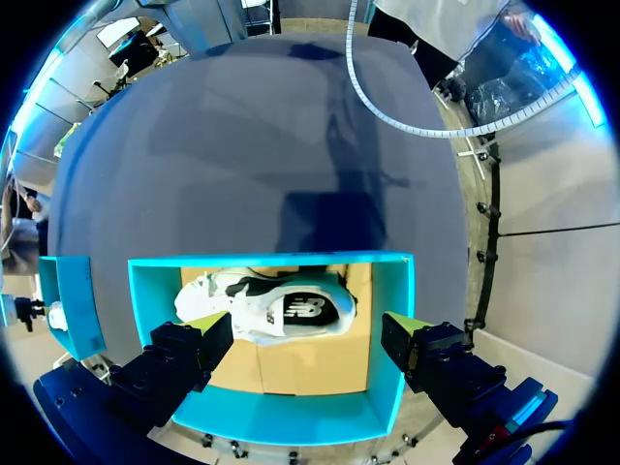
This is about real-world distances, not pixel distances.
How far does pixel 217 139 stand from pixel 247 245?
0.753 feet

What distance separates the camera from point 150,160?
35.6cm

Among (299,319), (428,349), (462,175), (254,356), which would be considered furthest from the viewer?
(462,175)

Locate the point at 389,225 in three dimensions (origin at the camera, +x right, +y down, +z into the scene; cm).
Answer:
(14.7, -2.1, 35.0)

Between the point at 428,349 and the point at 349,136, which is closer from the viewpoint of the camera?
the point at 428,349

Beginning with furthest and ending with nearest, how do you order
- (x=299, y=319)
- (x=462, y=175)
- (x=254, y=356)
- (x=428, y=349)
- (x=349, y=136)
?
(x=462, y=175) → (x=349, y=136) → (x=254, y=356) → (x=299, y=319) → (x=428, y=349)

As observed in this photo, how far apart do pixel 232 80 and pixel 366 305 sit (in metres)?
0.580

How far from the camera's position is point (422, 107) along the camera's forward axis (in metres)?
0.368

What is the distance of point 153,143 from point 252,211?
33.9cm

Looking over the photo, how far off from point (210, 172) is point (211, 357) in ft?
1.195

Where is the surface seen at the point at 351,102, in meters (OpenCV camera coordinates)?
(0.092, -0.290, 0.365)

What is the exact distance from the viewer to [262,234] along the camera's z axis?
348 mm

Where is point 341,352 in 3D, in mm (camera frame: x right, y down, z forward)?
(61, 212, 333)

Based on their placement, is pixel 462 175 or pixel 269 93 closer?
pixel 269 93

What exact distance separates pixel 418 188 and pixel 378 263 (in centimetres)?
17.7

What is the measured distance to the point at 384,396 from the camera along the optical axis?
0.782 feet

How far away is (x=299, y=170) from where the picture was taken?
0.355m

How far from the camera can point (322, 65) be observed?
372 millimetres

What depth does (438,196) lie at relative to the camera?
1.164 feet

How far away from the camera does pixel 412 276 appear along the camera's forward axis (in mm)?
206

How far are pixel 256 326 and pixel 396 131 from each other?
439 millimetres

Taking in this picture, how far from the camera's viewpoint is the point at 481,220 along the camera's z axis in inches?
44.60

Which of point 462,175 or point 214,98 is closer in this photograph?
point 214,98
